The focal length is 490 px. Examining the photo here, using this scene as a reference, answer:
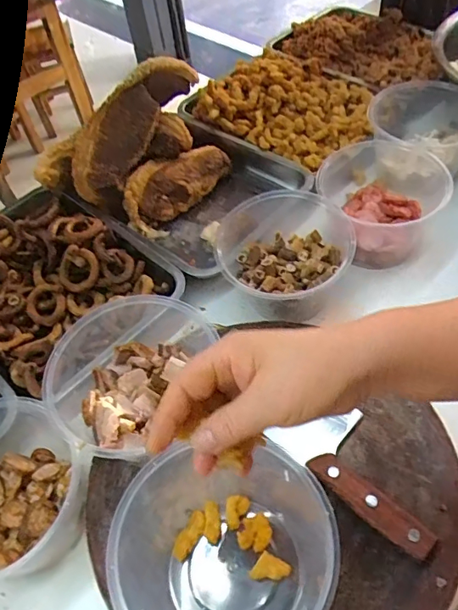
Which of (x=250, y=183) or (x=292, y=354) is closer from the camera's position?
(x=292, y=354)

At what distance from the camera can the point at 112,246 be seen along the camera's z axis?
716 mm

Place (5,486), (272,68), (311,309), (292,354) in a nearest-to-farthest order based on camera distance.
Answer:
(292,354) → (5,486) → (311,309) → (272,68)

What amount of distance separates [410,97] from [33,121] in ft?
6.677

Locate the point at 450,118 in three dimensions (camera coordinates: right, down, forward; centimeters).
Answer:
(37.7, -31.8, 82.7)

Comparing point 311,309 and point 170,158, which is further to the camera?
point 170,158

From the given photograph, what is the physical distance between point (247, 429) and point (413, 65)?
86.0 cm

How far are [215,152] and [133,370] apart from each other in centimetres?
43.4

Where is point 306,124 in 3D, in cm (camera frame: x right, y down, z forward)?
(13.0, -30.1, 81.3)

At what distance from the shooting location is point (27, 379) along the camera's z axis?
57.7 centimetres

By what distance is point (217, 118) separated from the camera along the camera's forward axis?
84.5 centimetres

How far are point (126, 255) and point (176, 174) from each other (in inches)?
6.68

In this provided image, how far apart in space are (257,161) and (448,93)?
31.9 cm

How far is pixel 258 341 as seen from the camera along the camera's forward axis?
0.290 metres

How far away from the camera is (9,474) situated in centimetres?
53.5

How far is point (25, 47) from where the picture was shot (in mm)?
2329

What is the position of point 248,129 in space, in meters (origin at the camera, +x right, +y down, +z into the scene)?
(0.034, -0.302, 0.834)

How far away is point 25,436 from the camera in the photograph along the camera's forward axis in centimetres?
55.8

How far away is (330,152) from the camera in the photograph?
768 millimetres

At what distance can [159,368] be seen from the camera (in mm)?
534

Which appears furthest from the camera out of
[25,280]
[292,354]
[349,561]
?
[25,280]

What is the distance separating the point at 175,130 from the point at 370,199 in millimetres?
332

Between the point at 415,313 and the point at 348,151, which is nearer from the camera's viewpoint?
the point at 415,313
